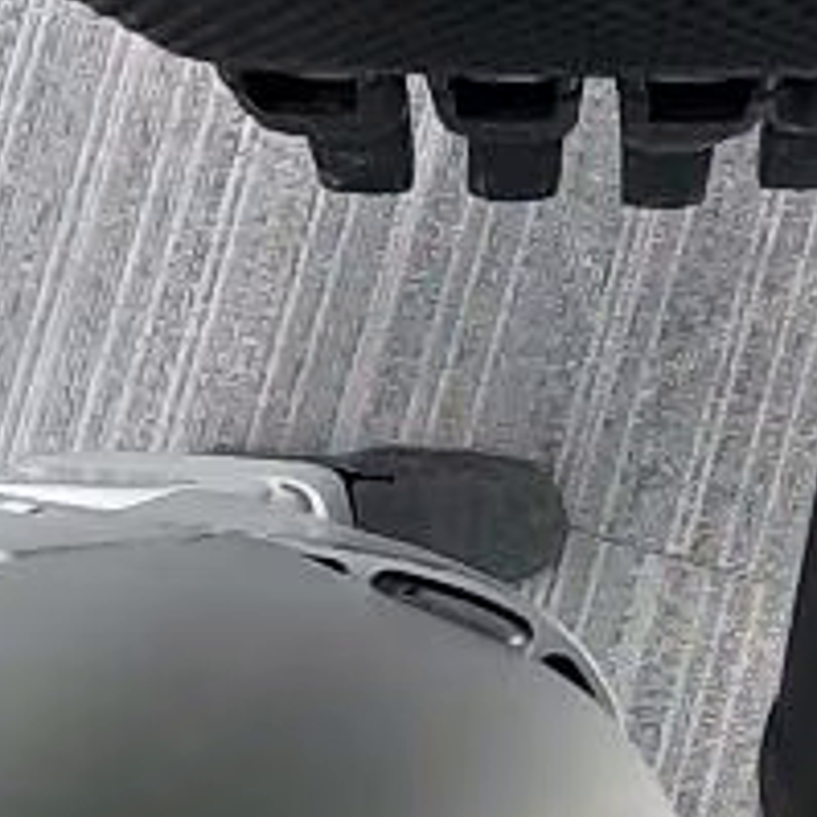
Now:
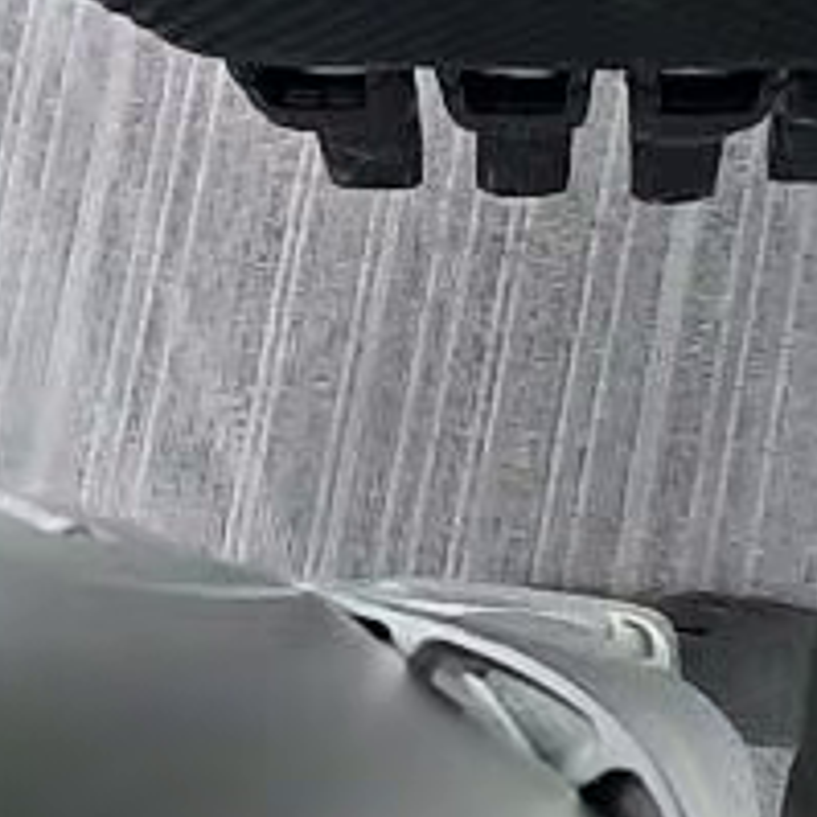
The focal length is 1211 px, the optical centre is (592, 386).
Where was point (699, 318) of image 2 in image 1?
[429, 242]
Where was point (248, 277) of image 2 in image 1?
out of view
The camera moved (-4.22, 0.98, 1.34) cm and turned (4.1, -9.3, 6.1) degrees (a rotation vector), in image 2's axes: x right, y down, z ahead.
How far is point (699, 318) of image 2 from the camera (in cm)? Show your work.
Same point in image 1: (429, 242)
Lens distortion: small
With the camera's turn undone = (429, 242) rotated by (-4.1, 9.3, -6.1) degrees = (617, 338)
Parallax in x = 617 − 699 = -82 px
Pixels from centre = 617 − 592 = 25 px
Depth = (focal length × move right − pixels from centre × move ahead) / parallax = (1211 × (-4.22) − 25 × 1.34) / (-82) = (-5110.42 − 33.5) / (-82) = -5143.92 / (-82) = 62.7 cm
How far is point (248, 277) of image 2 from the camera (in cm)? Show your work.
Same point in image 1: out of view, so can't triangulate
Depth ≈ 63.5 cm
